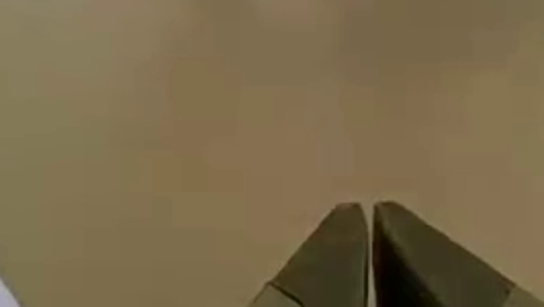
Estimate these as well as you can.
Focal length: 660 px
Between the spot at (330,86) and the spot at (350,248), which is further from where the shot was taken?
(A) the spot at (350,248)
(B) the spot at (330,86)
B
Measure the spot at (350,248) to the spot at (146,58), straight line.
(A) 0.068m
(B) 0.119m
B
Please verify whether the lens is less than 0.1m from the spot at (187,115).
(A) No
(B) Yes
A
Work out how far the spot at (491,181) is from the camera's viewpoint.
(A) 0.342m
(B) 0.180m
B
How far back from the lens is the spot at (21,37)?
(A) 0.187m
(B) 0.112m
A
Compute the depth of the spot at (221,269) in camera coordinates.
(A) 0.320m
(B) 0.080m
(C) 0.160m
(D) 0.040m
C
Depth estimate for the spot at (146,58), please.
(A) 0.040m
(B) 0.087m
(C) 0.409m
(D) 0.188m
D
Please give distance of the spot at (221,269) from the spot at (330,86).
(A) 0.031m
(B) 0.015m
(C) 0.063m
C
